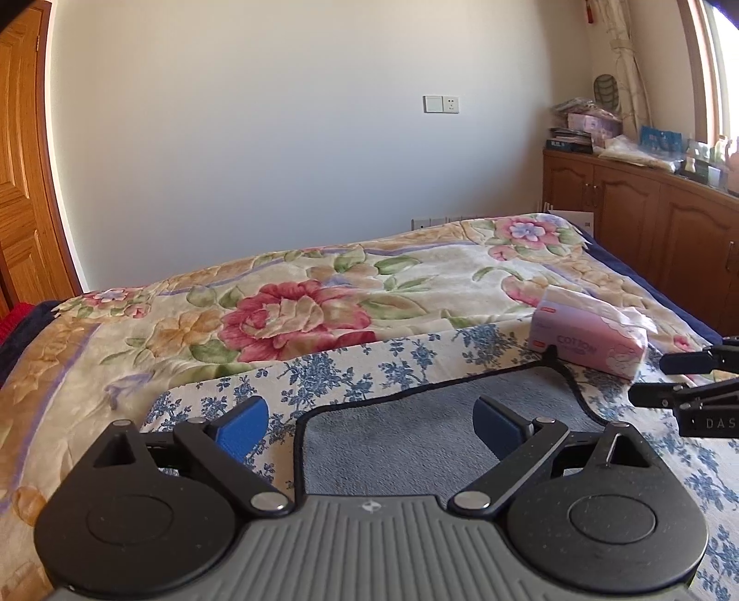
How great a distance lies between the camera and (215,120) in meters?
1.19

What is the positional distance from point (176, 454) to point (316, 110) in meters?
1.52

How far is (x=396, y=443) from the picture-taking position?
0.30m

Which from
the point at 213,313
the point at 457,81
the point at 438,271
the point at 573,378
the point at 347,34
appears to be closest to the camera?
the point at 573,378

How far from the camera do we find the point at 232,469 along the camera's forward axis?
71mm

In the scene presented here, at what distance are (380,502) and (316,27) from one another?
1656 millimetres

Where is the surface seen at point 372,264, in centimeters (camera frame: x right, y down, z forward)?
(-0.2, -12.1, 74.0)

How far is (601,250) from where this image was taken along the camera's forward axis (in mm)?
740

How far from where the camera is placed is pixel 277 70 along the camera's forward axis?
1.14m

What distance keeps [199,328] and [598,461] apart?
2.070 feet

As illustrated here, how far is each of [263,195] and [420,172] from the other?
72.4 cm

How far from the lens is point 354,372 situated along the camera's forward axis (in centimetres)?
41.2

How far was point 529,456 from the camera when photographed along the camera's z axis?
0.07 m

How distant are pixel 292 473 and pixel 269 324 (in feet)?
1.10

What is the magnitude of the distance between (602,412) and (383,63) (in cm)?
153.7

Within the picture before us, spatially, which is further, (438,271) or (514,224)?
(514,224)

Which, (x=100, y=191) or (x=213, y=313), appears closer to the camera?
(x=213, y=313)

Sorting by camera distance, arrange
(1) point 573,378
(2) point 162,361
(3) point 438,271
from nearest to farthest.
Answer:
(1) point 573,378
(2) point 162,361
(3) point 438,271

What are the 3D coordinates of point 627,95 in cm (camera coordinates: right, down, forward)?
(119.3, -105.5, 100.3)

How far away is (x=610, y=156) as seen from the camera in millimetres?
1073

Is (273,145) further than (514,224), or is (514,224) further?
(273,145)

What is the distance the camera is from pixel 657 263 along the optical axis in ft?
3.18

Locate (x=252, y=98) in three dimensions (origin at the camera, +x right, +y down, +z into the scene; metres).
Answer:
(-0.515, -0.944, 1.179)
